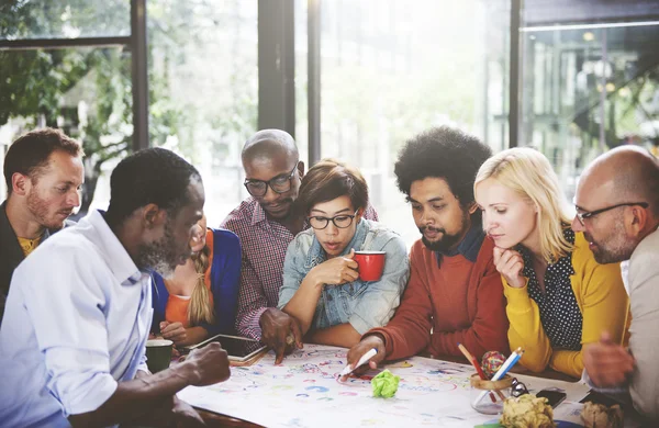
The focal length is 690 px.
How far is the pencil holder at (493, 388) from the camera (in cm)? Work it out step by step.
Edges: (470, 394), (510, 394)
True size parallel to the image plane ~ 11.6 cm
Apparent size = 510 - 470 = 40 px
Depth = focal length * true size / apparent size = 690 * 11.6 / 40 = 200.1 cm
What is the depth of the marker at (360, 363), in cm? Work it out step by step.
Edges: (339, 376), (377, 350)
True size parallel to the image plane ~ 14.4 cm
Apparent size = sqrt((377 - 339)**2 + (376 - 350)**2) = 46 px
Depth = focal length * true size / apparent size = 690 * 14.4 / 46 = 216.0 cm
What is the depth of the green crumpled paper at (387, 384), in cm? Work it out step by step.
Edges: (370, 382), (399, 382)
True size parallel to the image plane ~ 8.4 cm
Apparent size = 399 - 370 = 29 px
Depth = focal length * true size / apparent size = 690 * 8.4 / 29 = 199.9 cm
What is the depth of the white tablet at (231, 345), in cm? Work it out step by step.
Edges: (185, 348), (267, 346)
True size parallel to the image plane ~ 29.9 cm
Apparent size = sqrt((267 - 185)**2 + (348 - 346)**2) = 82 px
Depth = focal length * true size / apparent size = 690 * 29.9 / 82 = 251.6 cm
